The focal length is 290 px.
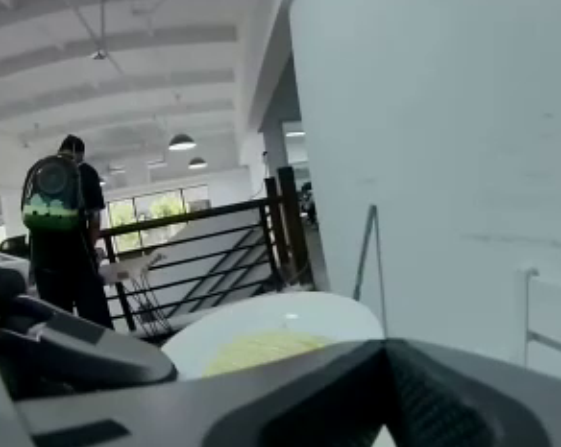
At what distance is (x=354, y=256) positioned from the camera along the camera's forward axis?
1172mm

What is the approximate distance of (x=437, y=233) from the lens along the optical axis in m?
0.60

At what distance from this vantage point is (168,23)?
140.90 inches

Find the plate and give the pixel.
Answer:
(329, 317)

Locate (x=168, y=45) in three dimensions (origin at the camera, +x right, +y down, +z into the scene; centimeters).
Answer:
(-173.5, -241.4, 384.3)

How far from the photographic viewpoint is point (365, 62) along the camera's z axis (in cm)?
77.0

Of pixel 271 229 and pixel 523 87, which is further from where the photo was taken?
pixel 271 229

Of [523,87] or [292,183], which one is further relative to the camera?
[292,183]

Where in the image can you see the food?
[262,352]

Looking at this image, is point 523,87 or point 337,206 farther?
point 337,206

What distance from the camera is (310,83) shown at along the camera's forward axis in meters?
1.32

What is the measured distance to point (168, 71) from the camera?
4721mm

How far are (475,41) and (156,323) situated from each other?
2.85 metres

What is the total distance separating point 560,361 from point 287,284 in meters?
2.65

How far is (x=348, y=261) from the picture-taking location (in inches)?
49.58

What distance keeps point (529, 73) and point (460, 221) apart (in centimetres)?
32.4

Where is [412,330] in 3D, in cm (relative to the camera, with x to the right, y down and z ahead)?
(38.7, 34.8, 82.1)

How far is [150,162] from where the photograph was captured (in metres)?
5.78

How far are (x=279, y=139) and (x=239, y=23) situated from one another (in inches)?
71.00
